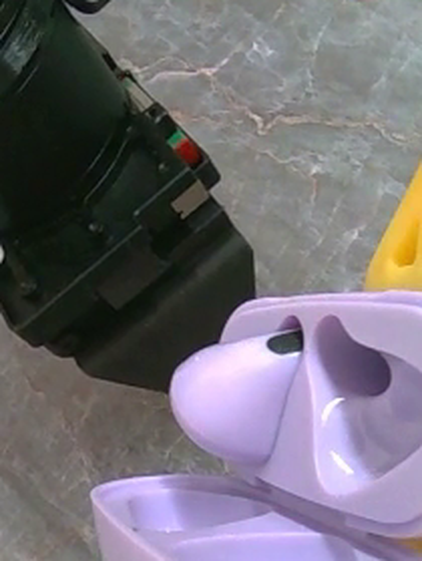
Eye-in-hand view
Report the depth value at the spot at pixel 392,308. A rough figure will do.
approximately 0.07 metres
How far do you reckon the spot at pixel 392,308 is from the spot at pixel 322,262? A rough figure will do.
approximately 0.23 metres
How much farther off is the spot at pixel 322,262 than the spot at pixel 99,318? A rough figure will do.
approximately 0.07 metres
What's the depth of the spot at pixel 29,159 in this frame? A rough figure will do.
approximately 0.20 metres
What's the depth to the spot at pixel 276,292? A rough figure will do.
approximately 0.30 metres
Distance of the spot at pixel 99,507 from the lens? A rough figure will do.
approximately 0.08 metres
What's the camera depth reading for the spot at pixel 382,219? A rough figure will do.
approximately 0.29 metres
